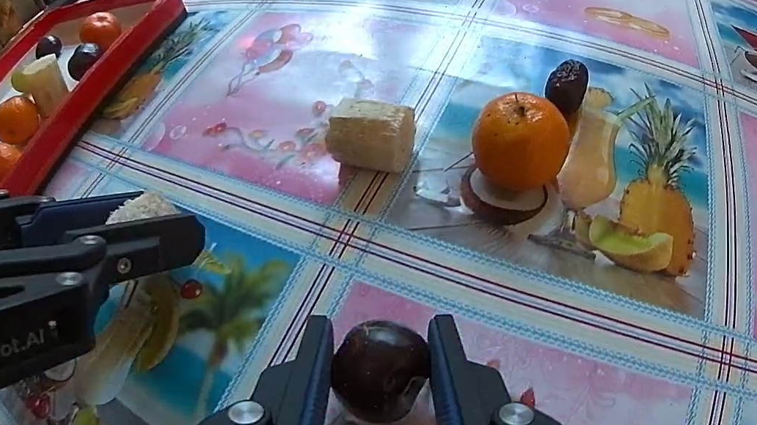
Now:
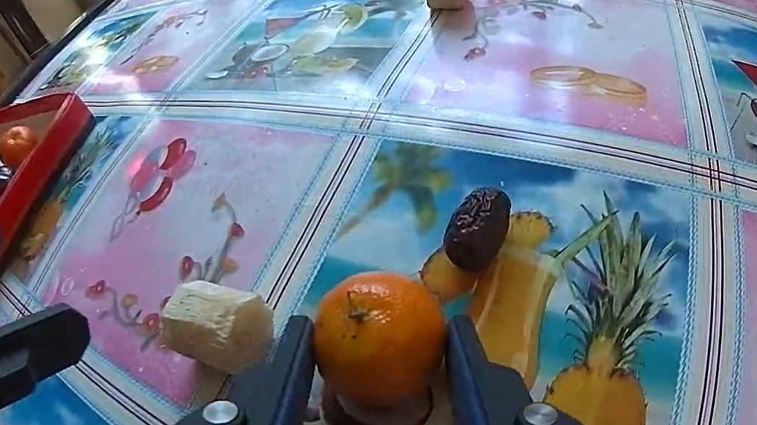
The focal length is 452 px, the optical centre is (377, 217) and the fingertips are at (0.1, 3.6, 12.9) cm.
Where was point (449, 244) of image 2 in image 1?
[551, 90]
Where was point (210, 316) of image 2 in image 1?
[382, 113]
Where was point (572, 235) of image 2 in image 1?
[626, 105]
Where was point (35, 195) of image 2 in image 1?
[126, 69]
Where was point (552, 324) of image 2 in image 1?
[620, 153]
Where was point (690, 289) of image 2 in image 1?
[708, 148]
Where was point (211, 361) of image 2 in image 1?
[366, 160]
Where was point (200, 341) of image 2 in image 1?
[370, 134]
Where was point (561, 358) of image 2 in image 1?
[630, 173]
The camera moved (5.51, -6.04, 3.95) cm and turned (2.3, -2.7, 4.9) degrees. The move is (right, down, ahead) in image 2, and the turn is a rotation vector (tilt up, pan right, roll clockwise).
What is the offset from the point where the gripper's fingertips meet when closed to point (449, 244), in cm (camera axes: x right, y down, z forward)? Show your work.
Match in image 1: (551, 90)
Lens distortion: too large to triangulate
Estimated depth: about 13.3 cm
Right of the camera = (x - centre x) * depth / focal length = (449 - 377) * 13.3 / 452 = 2.1 cm
Down from the camera = (y - centre y) * depth / focal length = (244 - 217) * 13.3 / 452 = 0.8 cm
Offset = (right, down, depth) - fingertips = (2.1, 0.8, 13.3) - (0.1, 3.6, 12.9) = (2.0, -2.8, 0.4) cm
If I closed now, would that point be between the fingertips? no
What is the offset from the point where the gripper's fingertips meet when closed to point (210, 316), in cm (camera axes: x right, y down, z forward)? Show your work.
Match in image 1: (382, 113)
Lens distortion: small
Corrected for the turn = (382, 113) rotated by (-2.3, 2.7, -4.9) degrees = (395, 131)
Disparity in x = 395 - 210 = 185 px
Pixels from centre = 395 - 377 = 18 px
Depth = (focal length * move right - pixels from centre * move ahead) / disparity = (452 * 5.51 - 18 * 3.95) / 185 = (2490.52 - 71.1) / 185 = 2419.42 / 185 = 13.1 cm
Right of the camera: about -5.2 cm
Down from the camera: about 3.1 cm
Offset = (right, down, depth) - fingertips = (-5.2, 3.1, 13.1) - (0.1, 3.6, 12.9) = (-5.3, -0.5, 0.2) cm
If I closed now, would that point be between the fingertips? no
